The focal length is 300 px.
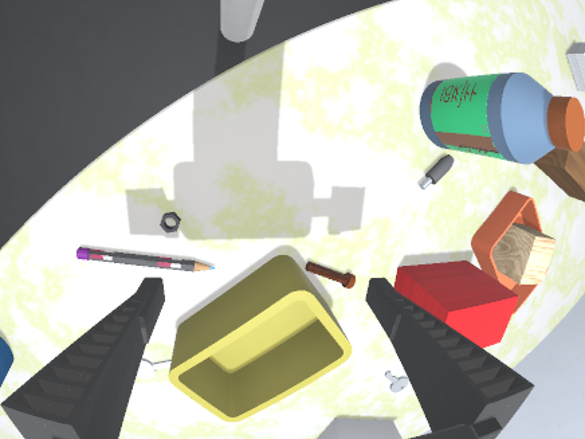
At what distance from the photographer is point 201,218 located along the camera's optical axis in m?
0.209

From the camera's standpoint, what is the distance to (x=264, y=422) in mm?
284

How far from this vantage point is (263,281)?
8.17 inches

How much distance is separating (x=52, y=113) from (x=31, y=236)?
28.69 inches

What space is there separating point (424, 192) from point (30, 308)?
14.34 inches

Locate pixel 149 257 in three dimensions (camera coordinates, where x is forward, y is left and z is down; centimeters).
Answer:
(20.1, 10.3, 2.6)

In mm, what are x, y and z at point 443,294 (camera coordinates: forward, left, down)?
(210, -118, 54)

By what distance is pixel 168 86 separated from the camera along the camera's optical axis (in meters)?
0.710

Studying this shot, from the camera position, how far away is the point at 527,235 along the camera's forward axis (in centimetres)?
23.6

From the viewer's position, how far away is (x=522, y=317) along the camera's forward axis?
0.342 metres

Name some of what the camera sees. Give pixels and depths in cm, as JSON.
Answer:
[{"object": "key", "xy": [150, 368], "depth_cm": 23.1}, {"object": "plug", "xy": [438, 171], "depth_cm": 22.9}, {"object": "bolt", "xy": [333, 274], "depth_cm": 23.4}, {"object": "pencil", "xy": [141, 259], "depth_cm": 19.8}, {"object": "bin", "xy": [263, 351], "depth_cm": 24.9}, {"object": "bottle", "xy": [501, 117], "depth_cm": 14.4}]

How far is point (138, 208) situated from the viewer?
196 mm

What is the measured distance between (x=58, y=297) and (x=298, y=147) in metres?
0.232

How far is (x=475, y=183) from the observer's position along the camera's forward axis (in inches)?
10.01

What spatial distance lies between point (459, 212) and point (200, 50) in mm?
738
